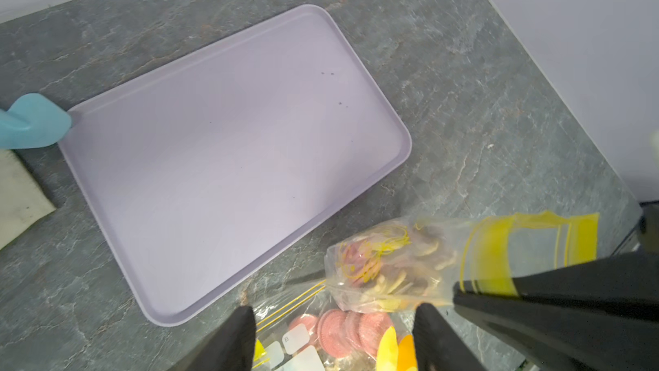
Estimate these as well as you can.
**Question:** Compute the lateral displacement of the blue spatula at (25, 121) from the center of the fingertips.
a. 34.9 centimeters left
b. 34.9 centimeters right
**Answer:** a

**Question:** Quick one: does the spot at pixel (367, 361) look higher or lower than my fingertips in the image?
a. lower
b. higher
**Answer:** a

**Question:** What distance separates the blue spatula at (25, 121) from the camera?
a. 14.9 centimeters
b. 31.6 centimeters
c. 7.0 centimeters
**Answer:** b

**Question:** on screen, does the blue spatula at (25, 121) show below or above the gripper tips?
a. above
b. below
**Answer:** a

